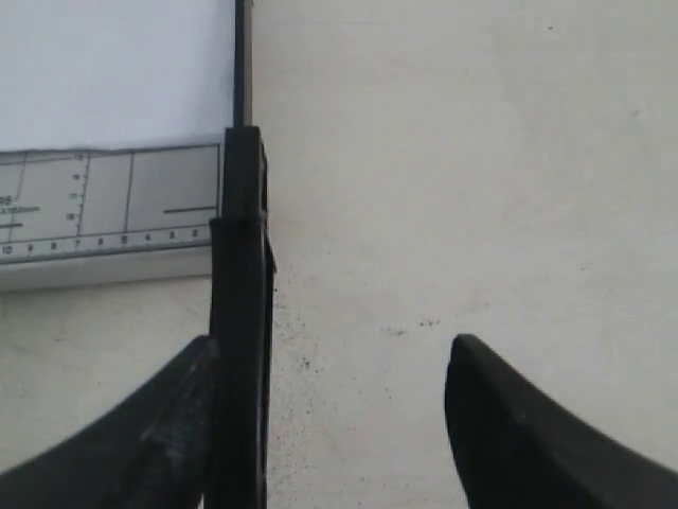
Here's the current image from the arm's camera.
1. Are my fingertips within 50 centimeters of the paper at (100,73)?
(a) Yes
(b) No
a
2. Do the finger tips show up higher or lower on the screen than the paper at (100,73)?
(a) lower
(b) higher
a
